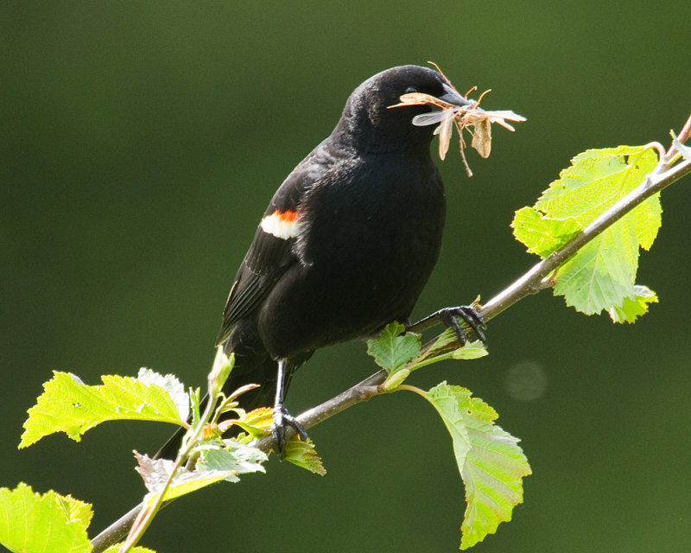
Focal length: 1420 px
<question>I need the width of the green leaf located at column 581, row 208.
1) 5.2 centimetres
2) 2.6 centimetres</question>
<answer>1</answer>
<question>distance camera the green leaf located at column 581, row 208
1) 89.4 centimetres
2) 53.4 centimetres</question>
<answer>2</answer>
